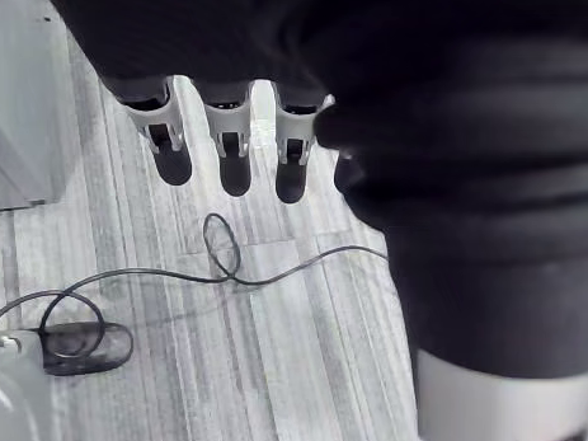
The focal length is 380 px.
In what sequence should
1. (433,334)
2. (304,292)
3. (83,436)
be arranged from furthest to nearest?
(304,292), (83,436), (433,334)

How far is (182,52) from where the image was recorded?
0.259 feet

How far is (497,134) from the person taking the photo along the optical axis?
53mm

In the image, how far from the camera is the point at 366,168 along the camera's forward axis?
0.221 ft

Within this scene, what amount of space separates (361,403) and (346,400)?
0.03m

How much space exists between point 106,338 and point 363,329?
43.9cm

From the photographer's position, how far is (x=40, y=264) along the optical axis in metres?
0.59

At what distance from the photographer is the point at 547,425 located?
67 mm

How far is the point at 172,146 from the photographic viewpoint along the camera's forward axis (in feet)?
0.52

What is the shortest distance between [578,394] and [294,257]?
638 mm

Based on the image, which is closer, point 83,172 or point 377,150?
point 377,150

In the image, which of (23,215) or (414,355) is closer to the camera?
(414,355)

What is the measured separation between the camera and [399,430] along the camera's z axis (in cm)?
67.8

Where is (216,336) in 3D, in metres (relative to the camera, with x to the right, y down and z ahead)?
(-0.129, 0.194, 0.629)

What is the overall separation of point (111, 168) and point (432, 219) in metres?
0.68

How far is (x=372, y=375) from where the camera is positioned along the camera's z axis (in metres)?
0.69

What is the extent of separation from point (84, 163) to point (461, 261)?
0.70m

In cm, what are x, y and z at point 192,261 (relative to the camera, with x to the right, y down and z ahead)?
(-17.5, 7.1, 64.9)

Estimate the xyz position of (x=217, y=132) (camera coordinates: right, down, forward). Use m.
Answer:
(-0.032, -0.036, 0.158)

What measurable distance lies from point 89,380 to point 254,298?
281mm

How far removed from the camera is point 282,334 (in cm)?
66.0

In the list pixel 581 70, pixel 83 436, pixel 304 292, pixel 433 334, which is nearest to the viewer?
pixel 581 70

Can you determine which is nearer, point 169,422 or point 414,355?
point 414,355
